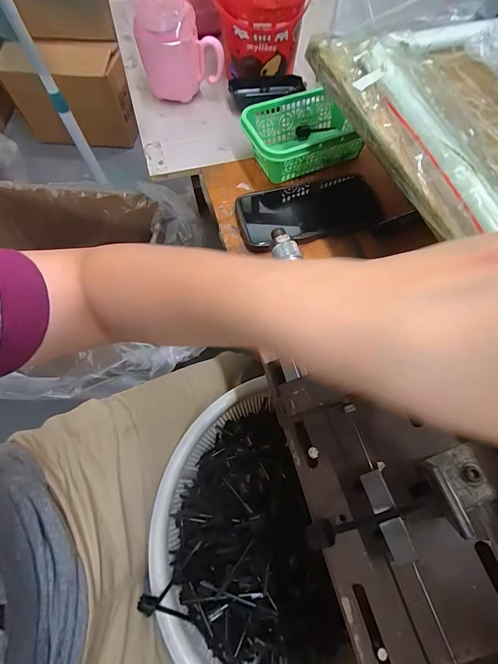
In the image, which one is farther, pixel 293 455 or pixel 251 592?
pixel 251 592

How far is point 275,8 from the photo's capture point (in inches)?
14.12

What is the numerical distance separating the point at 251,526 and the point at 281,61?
60.1 cm

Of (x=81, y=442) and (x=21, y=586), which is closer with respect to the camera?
(x=21, y=586)

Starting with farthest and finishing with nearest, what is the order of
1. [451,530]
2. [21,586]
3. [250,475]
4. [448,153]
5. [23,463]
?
[250,475], [23,463], [21,586], [451,530], [448,153]

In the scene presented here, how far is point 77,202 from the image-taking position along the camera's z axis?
0.764 m

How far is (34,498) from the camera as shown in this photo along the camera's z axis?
35.0 cm

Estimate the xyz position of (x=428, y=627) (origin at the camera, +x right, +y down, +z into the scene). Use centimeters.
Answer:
(11.2, 17.9, 21.4)

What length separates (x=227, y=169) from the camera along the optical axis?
403 millimetres

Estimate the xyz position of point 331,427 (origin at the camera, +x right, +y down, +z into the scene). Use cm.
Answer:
(6.6, 7.3, 26.2)

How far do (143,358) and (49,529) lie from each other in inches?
11.88

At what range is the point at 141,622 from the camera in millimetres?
381

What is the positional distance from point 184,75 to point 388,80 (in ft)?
1.039

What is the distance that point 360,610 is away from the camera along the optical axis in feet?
0.749

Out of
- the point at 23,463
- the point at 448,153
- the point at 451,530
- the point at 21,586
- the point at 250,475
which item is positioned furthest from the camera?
the point at 250,475

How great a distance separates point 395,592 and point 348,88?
380 mm

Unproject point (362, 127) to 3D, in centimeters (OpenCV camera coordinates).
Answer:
(9.7, -17.3, 24.9)

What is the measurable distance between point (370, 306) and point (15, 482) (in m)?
0.395

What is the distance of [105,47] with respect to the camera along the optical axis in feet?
3.904

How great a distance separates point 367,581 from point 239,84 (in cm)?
57.4

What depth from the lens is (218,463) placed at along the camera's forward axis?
473mm

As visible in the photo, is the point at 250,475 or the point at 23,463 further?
the point at 250,475
